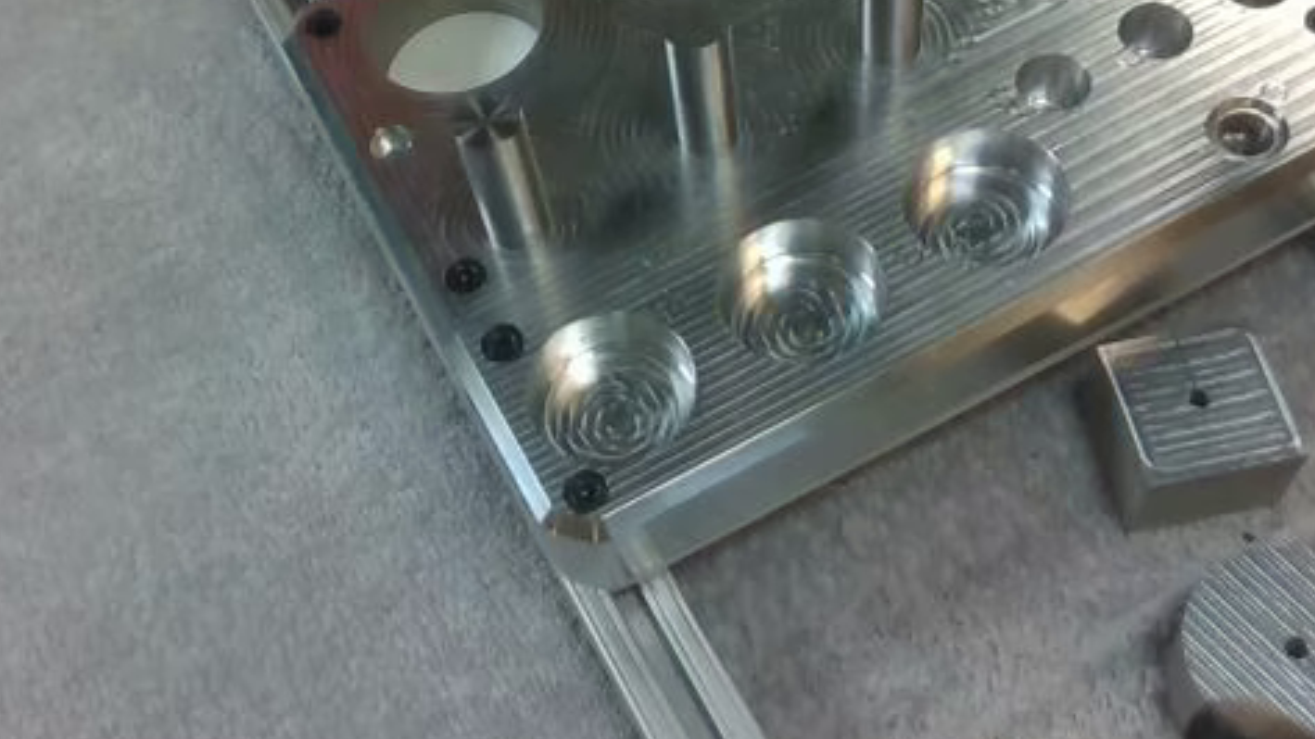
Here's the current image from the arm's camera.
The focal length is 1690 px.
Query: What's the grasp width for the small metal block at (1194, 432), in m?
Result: 0.05
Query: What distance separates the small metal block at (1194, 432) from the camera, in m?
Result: 0.41
